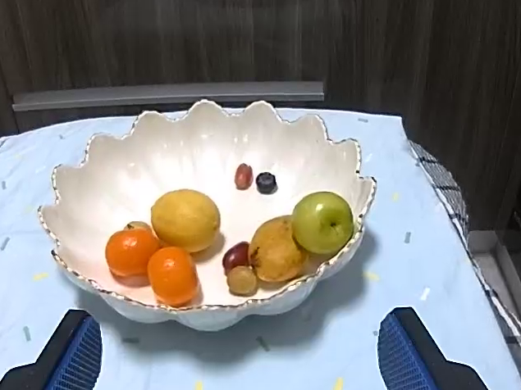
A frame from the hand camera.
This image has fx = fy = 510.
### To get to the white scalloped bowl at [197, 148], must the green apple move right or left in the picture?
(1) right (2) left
2

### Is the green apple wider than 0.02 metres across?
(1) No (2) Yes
2

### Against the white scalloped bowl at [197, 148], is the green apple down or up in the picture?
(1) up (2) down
2

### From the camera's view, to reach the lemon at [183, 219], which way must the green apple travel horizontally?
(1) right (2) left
2

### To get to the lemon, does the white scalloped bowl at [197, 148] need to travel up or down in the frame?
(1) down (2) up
1

